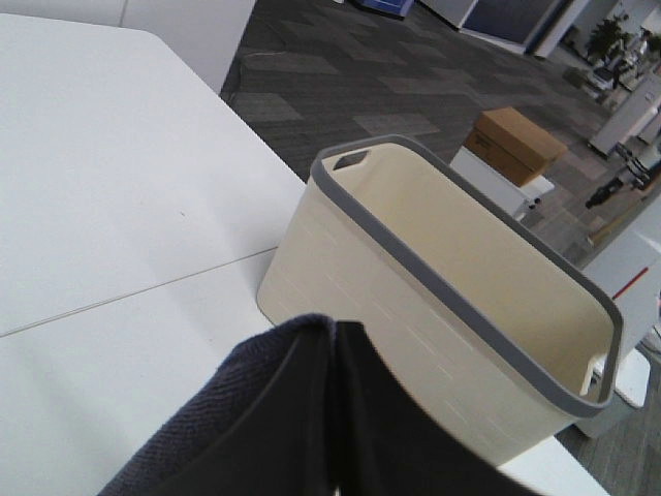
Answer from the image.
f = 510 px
### Would you say point (x=320, y=110) lies more than 300 inches from where the camera is? True or false?
False

### Let me check the distance from point (x=581, y=474) to point (x=419, y=273).
Around 18.1 inches

### Determine whether point (x=129, y=274) is positioned farther from the camera than point (x=581, y=474). True or false?
False

### Tell me how much more distant point (x=403, y=226) is than point (x=57, y=290).
Around 8.7 inches

